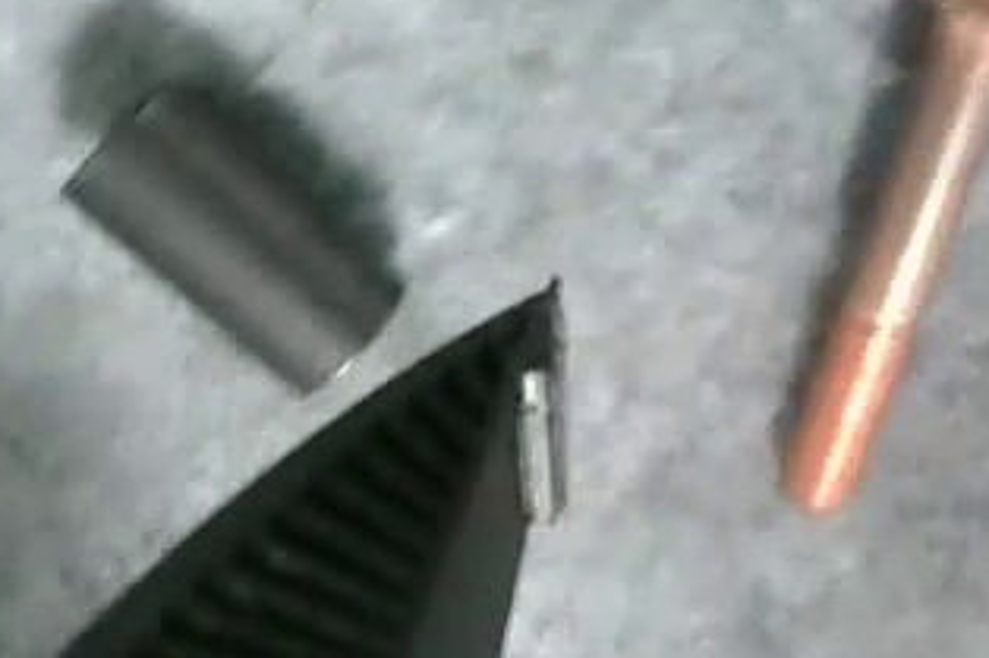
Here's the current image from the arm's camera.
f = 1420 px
Input: Estimate how far from the lens the copper bolt is. (in centimetres) Roughly is fine.
Output: 15cm
Input: Give me the depth of the short dark grey sleeve. (in centimetres) Roughly is fine.
Output: 14cm
Input: Could a parallel gripper set to 3cm close around the short dark grey sleeve?
Output: yes
